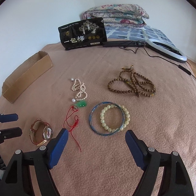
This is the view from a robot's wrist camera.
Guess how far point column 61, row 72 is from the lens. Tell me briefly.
30.9 centimetres, roughly.
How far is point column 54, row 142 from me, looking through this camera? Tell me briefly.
It's 7.7 centimetres away.
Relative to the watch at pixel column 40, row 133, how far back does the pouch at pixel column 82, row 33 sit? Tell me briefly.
20.3 centimetres behind.
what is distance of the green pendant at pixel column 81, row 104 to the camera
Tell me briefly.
The depth is 20.8 centimetres.
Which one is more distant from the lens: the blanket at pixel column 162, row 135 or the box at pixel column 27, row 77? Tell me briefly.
My answer is the box.
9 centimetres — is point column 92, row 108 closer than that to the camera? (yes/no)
No.
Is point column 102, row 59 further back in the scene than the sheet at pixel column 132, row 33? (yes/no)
No.
